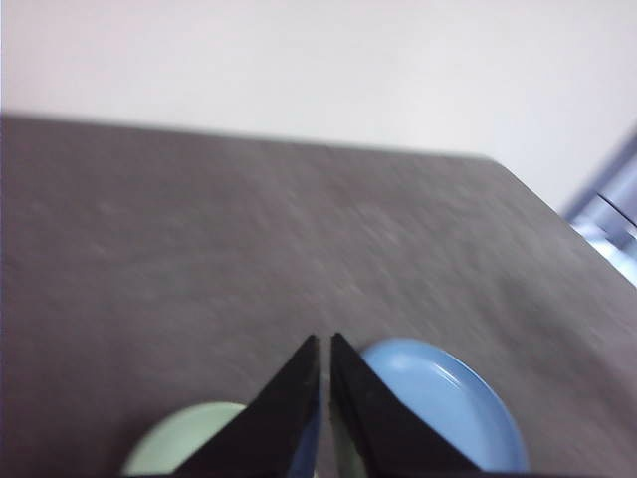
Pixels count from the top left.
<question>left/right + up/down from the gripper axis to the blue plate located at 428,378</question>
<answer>11.6 cm to the right and 25.8 cm down</answer>
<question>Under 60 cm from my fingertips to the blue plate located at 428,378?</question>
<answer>Yes</answer>
